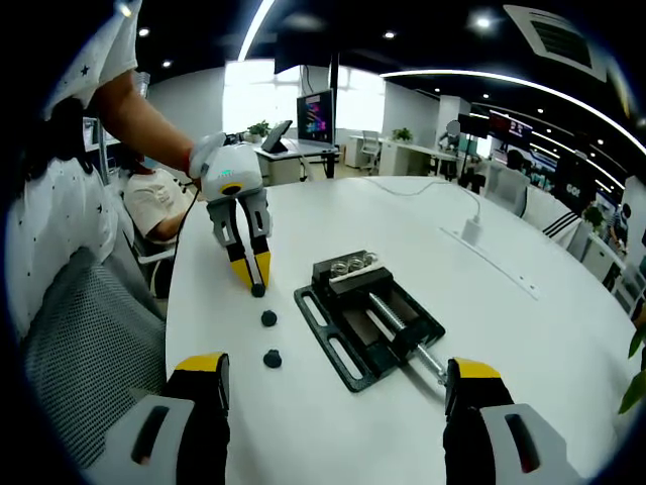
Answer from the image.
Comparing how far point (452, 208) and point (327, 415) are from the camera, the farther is point (452, 208).
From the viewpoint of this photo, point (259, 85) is 117.7 inches away.
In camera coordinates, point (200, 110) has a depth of 108.6 inches.
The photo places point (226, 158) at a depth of 7.9 inches.
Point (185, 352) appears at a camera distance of 7.2 inches.
